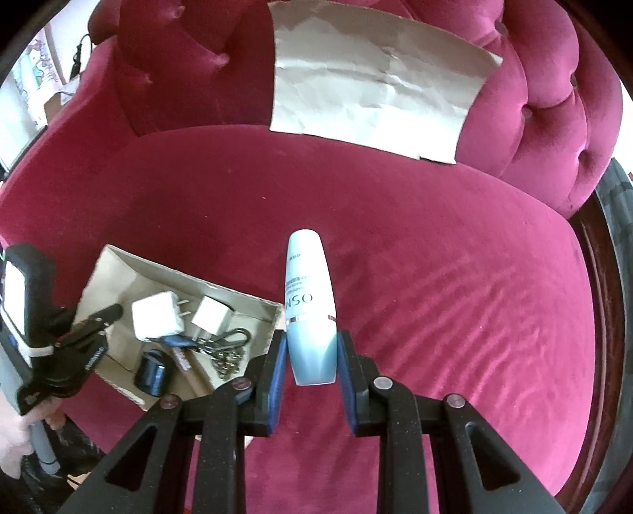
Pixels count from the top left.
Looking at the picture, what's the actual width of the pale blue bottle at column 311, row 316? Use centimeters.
Roughly 2.6 cm
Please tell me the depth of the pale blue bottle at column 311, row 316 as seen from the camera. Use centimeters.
Roughly 11.6 cm
